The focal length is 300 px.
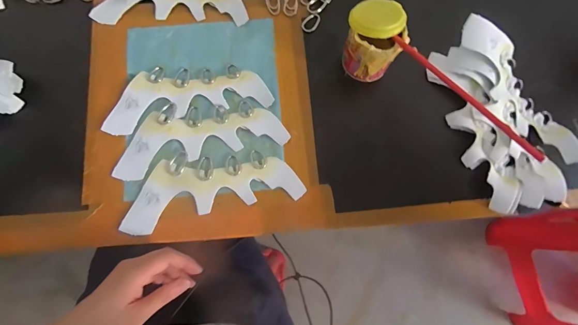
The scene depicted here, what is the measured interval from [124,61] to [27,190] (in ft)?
0.92

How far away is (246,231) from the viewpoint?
1.193 feet

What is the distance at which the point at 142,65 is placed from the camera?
1.338ft

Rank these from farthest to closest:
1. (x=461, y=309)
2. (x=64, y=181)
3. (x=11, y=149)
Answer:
1. (x=461, y=309)
2. (x=64, y=181)
3. (x=11, y=149)

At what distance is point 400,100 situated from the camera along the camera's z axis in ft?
1.38

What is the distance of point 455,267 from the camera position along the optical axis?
1111 millimetres

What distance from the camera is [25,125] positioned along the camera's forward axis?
437 mm

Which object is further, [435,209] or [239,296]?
[239,296]

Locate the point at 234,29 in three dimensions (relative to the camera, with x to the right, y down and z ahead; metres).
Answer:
(-0.078, -0.193, 0.428)

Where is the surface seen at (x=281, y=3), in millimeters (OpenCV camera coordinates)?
(-11, -236, 438)

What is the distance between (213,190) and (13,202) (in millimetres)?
365

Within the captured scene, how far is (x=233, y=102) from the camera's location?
0.40m

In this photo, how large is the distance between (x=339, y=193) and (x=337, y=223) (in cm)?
5.9

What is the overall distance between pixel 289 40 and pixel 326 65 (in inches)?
2.54

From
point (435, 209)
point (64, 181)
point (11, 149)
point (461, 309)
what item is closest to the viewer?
point (435, 209)

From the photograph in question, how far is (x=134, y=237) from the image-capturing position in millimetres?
357

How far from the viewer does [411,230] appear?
3.460 feet

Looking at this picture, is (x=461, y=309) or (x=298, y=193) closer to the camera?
(x=298, y=193)

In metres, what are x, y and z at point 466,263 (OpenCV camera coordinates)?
(0.659, 0.375, 1.096)

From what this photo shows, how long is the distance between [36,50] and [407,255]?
3.739ft

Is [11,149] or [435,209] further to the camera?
[11,149]

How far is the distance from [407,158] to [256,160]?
207 millimetres

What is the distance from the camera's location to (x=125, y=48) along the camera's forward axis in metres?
0.42
